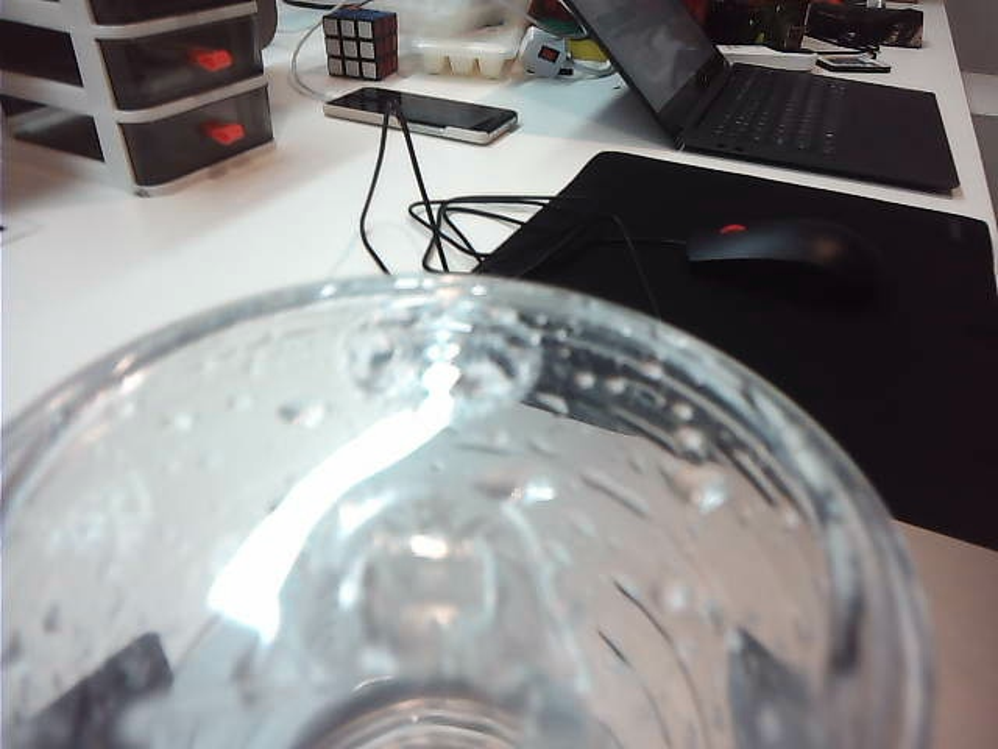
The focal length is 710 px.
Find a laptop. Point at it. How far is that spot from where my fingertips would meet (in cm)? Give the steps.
Where the fingertips would meet: at (443, 660), depth ~ 9.5 cm
Laptop: at (788, 117), depth ~ 65.2 cm
Ahead = object depth - fingertip depth = 65.2 - 9.5 = 55.7 cm
Right of the fingertips ~ 26.2 cm
Down from the fingertips ~ -27.5 cm
Total distance = sqrt(ahead**2 + right**2 + down**2) = sqrt(55.7**2 + 26.2**2 + (-27.5)**2) = 67.4 cm
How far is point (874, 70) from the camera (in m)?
0.864
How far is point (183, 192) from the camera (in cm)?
48.6
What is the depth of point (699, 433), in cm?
28.3
